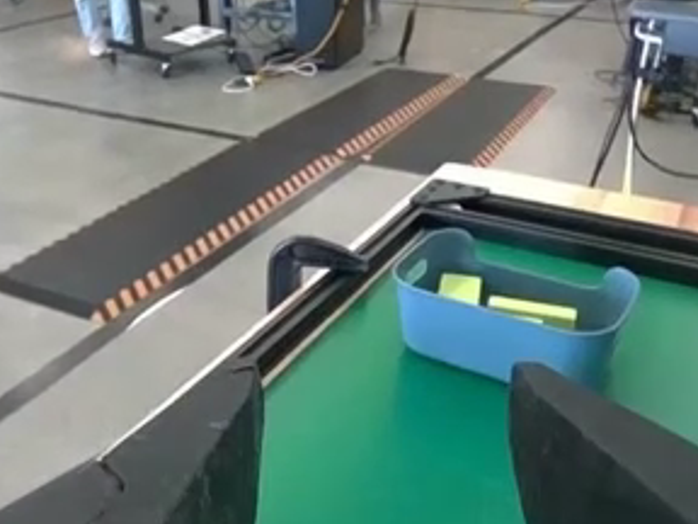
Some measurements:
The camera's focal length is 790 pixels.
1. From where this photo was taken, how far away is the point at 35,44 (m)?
roughly 4.84 metres
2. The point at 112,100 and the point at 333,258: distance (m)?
roughly 3.52 metres
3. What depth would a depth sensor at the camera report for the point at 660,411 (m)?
roughly 0.51 metres
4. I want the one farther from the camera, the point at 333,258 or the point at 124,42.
the point at 124,42
